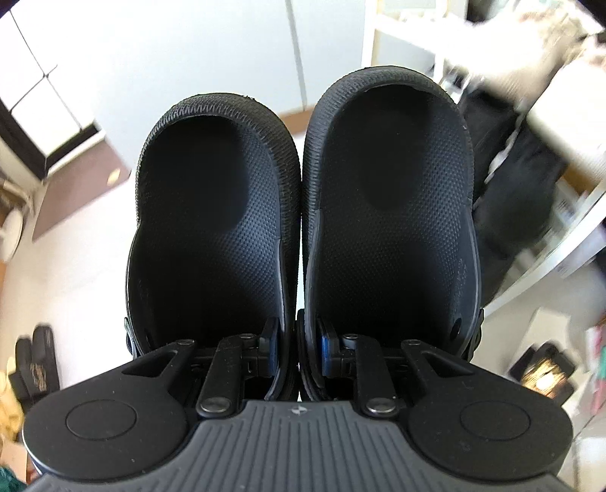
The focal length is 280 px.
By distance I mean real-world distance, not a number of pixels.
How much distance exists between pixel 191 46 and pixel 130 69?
5.51 inches

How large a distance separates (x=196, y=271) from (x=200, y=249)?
0.013 m

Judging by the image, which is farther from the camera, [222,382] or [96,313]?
[96,313]

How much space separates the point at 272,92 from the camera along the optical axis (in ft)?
1.944

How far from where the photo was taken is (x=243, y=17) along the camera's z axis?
40.7 cm

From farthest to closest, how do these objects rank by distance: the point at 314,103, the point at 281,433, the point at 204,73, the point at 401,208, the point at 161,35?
1. the point at 314,103
2. the point at 204,73
3. the point at 161,35
4. the point at 401,208
5. the point at 281,433

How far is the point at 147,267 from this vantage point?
5.53 inches

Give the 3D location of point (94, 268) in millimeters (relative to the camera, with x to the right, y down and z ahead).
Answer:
(-664, 44, 731)

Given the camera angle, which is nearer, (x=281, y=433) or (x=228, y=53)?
(x=281, y=433)

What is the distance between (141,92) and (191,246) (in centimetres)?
56.2

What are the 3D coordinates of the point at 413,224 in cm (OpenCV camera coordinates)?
(6.0, -1.6, 14.1)

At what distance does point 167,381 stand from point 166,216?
0.101 meters

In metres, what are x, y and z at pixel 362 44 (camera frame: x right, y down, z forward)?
(0.150, -0.507, 0.524)

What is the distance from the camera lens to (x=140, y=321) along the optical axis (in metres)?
0.133

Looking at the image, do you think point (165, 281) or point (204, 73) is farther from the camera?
point (204, 73)

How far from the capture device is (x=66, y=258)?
2.565 ft

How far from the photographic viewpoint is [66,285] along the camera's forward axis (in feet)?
2.374

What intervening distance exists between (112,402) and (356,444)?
0.058 m

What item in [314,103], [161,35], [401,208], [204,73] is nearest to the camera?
[401,208]

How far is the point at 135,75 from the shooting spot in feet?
1.412

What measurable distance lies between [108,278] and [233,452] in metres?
0.871

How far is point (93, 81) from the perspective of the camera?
1.278ft

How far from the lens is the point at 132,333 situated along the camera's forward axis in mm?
129
